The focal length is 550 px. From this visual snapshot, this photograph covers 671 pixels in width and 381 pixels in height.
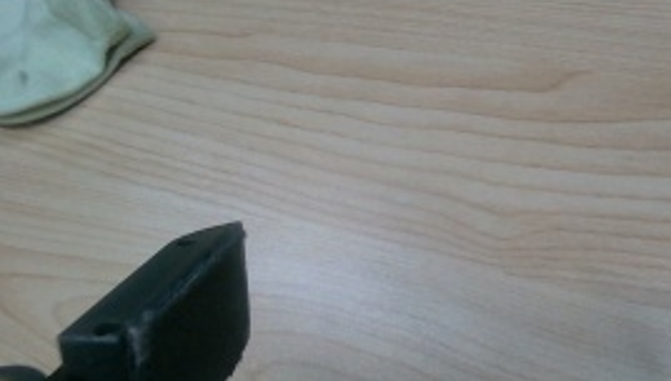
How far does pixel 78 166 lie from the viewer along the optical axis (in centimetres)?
20.5

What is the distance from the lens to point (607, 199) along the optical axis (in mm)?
146

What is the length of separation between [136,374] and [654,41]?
0.646 feet

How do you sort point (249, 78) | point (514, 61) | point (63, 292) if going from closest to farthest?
1. point (63, 292)
2. point (514, 61)
3. point (249, 78)

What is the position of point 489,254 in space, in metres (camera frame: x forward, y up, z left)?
(0.143, -0.017, -0.042)

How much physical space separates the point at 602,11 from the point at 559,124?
0.066 meters

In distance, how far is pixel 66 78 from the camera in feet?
0.767

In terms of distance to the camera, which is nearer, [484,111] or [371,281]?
[371,281]

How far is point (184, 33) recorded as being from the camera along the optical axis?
0.824 ft

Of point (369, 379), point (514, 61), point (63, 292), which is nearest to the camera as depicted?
point (369, 379)

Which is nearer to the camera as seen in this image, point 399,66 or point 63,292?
point 63,292

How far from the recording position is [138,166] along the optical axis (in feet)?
0.648

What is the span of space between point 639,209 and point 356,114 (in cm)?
9.7

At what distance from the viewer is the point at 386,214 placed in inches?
6.29

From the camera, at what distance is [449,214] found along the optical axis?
0.508ft

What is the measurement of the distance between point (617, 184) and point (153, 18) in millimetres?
214

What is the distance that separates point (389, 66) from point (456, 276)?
9.5 cm

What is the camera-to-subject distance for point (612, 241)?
137 mm

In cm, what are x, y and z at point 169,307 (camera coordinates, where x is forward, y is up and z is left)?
(7.2, -1.5, 2.1)

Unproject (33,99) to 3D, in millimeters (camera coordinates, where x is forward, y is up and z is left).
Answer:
(223, 34, 111)

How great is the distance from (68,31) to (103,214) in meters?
0.100

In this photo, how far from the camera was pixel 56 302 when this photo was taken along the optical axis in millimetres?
165

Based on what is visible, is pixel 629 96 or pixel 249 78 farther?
pixel 249 78
